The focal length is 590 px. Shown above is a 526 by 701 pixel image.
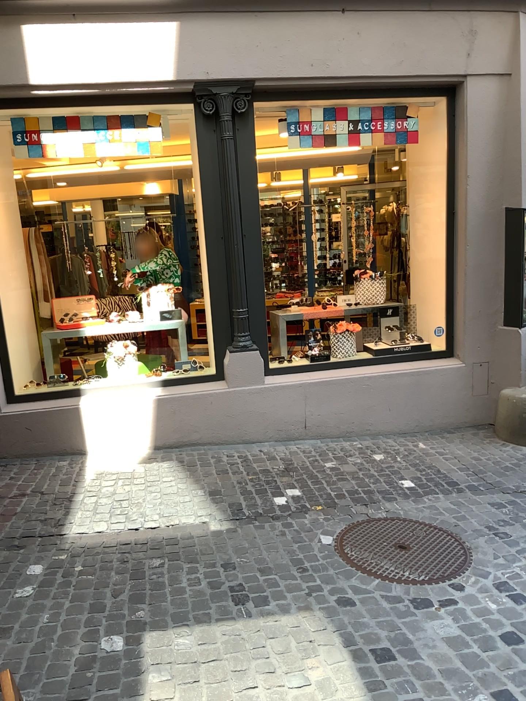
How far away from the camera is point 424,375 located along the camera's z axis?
4.96 meters

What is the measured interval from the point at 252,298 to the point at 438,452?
1.90 meters

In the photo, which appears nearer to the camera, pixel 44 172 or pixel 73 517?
pixel 73 517

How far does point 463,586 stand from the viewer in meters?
2.81

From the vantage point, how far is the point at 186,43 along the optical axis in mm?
4137

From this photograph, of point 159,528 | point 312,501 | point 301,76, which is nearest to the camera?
point 159,528

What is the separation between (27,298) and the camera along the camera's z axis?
4.88m

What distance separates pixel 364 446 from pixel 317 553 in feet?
5.57

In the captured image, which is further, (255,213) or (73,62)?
(255,213)

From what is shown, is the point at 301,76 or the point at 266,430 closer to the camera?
the point at 301,76

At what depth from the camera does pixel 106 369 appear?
190 inches

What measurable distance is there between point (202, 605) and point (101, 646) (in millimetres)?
478

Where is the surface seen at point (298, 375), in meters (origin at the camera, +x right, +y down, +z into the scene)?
(0.29, 0.22, 4.88)

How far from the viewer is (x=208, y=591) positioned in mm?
2783

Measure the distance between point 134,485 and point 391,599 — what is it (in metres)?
2.05

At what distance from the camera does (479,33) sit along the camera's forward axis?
4551 millimetres

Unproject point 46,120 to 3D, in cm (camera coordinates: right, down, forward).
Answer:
(-158, -166, 426)

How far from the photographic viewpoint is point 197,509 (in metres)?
3.70

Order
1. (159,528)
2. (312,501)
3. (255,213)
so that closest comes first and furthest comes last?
(159,528) → (312,501) → (255,213)

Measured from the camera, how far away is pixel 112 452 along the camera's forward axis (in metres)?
4.54

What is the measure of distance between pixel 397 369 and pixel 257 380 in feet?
3.91

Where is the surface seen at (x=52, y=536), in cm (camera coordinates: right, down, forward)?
(-121, 108, 334)

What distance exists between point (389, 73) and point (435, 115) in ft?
1.80
